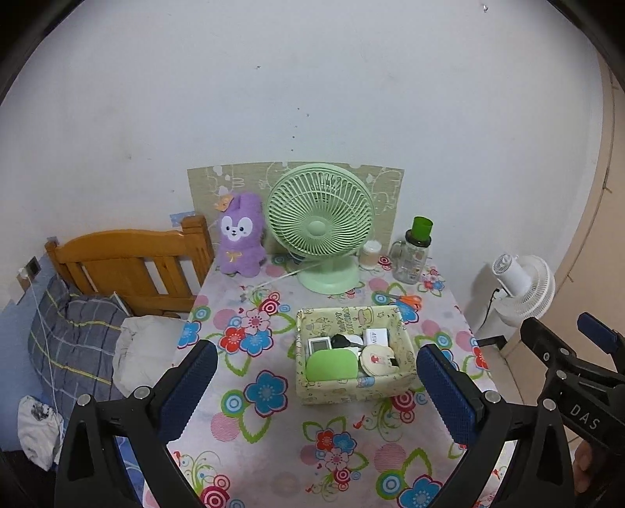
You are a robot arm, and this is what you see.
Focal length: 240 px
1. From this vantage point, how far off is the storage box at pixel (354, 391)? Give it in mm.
345
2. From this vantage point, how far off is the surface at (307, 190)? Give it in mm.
408
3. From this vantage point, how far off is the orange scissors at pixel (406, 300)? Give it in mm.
602
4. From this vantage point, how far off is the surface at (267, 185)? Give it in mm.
607
